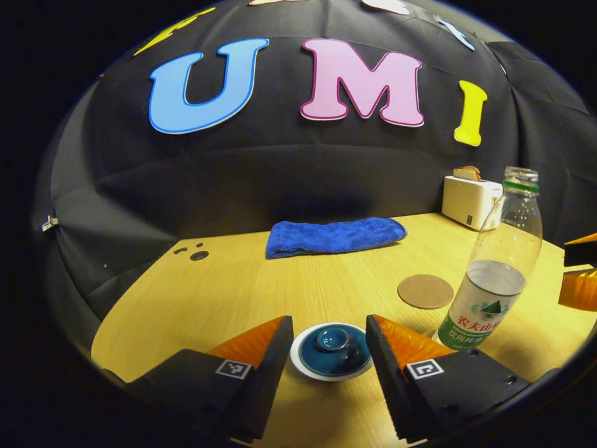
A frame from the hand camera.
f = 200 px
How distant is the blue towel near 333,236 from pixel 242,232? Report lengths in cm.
27.6
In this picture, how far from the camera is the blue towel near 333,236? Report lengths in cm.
50.6
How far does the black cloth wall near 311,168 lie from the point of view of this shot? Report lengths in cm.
49.7
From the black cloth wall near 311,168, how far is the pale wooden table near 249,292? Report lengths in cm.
36.9
